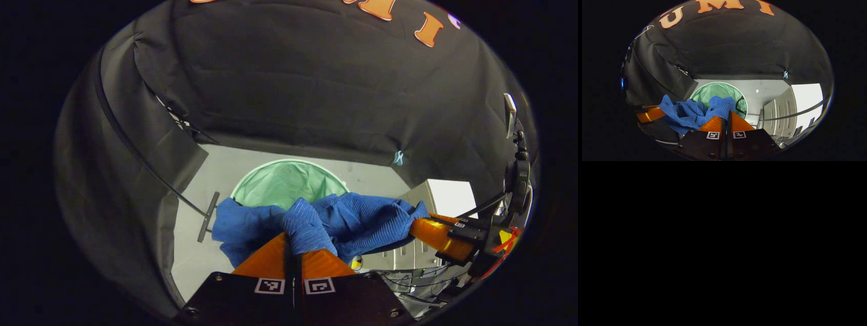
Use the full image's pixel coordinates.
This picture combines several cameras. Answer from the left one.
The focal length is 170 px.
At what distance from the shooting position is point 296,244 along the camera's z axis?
0.12 m

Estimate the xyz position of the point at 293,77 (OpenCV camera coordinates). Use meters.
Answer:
(0.016, -0.410, 0.605)

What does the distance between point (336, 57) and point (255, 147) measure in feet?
2.37

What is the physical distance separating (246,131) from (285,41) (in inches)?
22.63

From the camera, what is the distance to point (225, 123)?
82.5 cm

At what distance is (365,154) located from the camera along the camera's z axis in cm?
104.3

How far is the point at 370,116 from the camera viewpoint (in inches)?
29.76

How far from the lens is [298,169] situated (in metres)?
0.50

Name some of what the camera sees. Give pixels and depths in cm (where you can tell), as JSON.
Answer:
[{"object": "laundry hamper", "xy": [287, 182], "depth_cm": 57.3}, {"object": "blue garment", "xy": [325, 220]}]

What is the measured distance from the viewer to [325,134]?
89.0 centimetres

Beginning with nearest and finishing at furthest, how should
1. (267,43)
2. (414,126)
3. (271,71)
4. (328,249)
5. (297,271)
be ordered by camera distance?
1. (297,271)
2. (328,249)
3. (267,43)
4. (271,71)
5. (414,126)

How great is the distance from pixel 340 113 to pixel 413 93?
1.373 ft

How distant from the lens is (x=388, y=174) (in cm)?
111.7

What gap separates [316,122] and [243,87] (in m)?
0.42

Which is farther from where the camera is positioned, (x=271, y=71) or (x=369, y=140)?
(x=369, y=140)

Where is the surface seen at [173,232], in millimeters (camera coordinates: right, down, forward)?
(-622, 418, 627)

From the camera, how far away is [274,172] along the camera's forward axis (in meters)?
0.50

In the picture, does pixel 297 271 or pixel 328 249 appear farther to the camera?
pixel 328 249
